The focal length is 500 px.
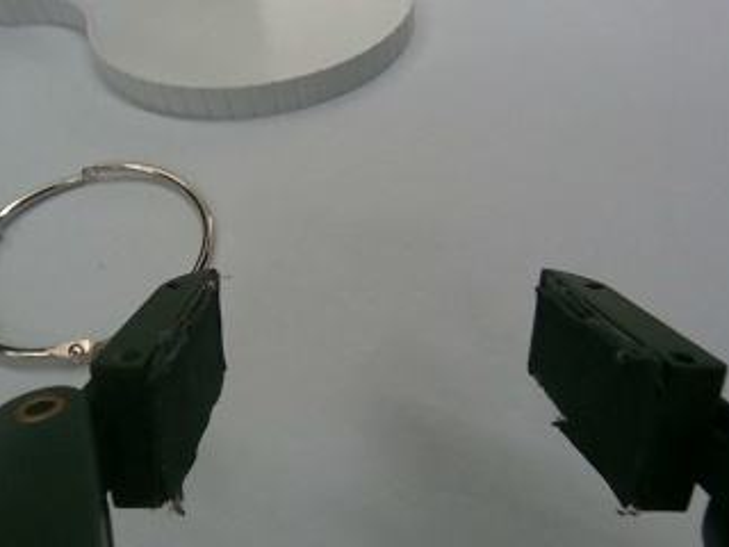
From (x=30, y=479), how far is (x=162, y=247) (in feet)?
0.43

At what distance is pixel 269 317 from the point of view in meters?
0.16

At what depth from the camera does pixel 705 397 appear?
0.07m

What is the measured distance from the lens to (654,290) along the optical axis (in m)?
0.16

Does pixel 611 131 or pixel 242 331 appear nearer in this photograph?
pixel 242 331

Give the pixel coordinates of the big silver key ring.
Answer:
[96, 263]

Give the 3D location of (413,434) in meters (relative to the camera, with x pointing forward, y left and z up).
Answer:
(0.134, -0.013, -0.043)

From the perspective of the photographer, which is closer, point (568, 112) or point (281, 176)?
point (281, 176)

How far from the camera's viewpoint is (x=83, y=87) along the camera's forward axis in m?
0.23

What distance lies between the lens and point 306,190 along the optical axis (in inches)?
7.41

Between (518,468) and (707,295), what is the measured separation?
8.6 cm

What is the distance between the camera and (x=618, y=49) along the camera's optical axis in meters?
0.24

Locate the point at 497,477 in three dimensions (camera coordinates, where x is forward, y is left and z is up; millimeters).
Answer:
(128, -34, -52)

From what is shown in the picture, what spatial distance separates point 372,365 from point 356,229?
5.3cm

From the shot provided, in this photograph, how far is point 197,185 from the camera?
0.19 m

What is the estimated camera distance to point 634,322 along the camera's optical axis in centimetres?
7.6

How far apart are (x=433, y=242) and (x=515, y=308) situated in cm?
3.5

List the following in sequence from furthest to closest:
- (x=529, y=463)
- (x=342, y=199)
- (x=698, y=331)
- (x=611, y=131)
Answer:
1. (x=611, y=131)
2. (x=342, y=199)
3. (x=698, y=331)
4. (x=529, y=463)
